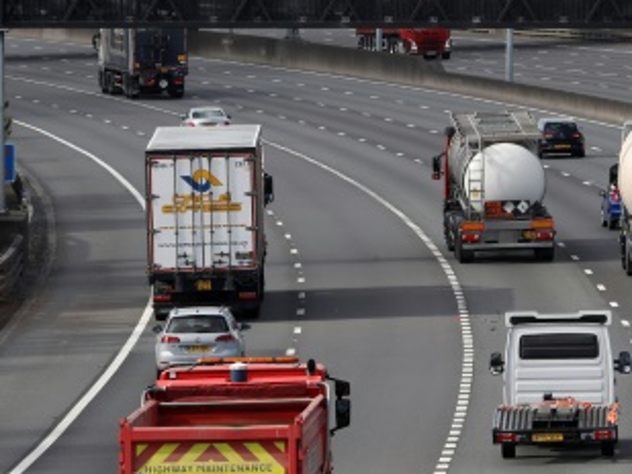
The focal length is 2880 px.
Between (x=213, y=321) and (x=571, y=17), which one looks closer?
(x=213, y=321)

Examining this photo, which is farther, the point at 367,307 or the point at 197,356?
the point at 367,307

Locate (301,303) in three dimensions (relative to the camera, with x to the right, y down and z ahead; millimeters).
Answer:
(-325, 1515, 65837)

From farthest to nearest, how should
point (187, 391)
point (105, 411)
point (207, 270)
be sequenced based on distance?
point (207, 270), point (105, 411), point (187, 391)

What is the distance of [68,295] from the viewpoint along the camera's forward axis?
68.8 metres

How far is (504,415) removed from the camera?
4503cm

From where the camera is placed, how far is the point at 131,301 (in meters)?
67.4

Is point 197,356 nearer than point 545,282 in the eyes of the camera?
Yes

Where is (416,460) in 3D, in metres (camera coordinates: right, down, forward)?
(1.57, 3.50, 45.07)

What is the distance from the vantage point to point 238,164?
6261 centimetres

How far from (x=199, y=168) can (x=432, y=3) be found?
14801 mm

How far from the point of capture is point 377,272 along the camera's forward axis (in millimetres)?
71061

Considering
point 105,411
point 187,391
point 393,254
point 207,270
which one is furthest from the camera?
point 393,254

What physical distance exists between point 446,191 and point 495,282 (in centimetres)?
727

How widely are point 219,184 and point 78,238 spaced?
60.0 ft

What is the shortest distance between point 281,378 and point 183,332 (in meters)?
17.4

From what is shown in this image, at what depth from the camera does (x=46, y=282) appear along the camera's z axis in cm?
7122

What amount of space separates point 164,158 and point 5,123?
1635cm

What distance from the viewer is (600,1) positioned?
75.2m

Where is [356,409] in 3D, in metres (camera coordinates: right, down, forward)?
(0.72, 3.04, 50.85)

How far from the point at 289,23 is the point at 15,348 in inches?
691

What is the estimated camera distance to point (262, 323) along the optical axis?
6263 cm

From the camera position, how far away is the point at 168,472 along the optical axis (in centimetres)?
3254
